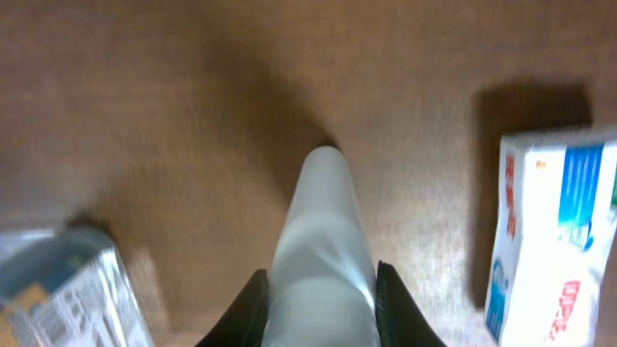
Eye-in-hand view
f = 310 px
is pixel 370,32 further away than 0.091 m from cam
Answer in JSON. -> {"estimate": true}
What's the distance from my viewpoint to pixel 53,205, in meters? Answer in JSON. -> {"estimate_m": 0.190}
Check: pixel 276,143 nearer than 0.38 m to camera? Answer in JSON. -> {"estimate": true}
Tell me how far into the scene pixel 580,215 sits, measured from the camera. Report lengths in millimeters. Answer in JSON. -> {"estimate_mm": 139}
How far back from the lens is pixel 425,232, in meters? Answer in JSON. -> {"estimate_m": 0.184}
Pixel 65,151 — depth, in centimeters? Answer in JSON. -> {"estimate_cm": 17.8}
